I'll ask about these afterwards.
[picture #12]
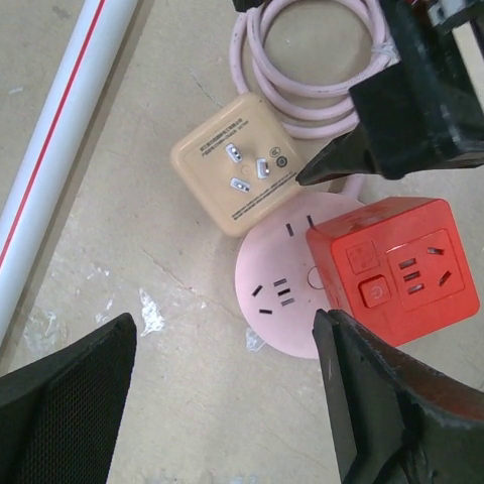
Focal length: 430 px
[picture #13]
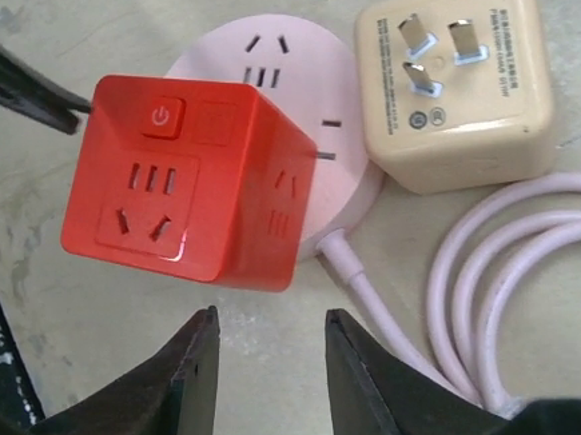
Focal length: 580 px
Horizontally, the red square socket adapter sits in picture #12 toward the right.
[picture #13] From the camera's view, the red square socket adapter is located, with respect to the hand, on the left.
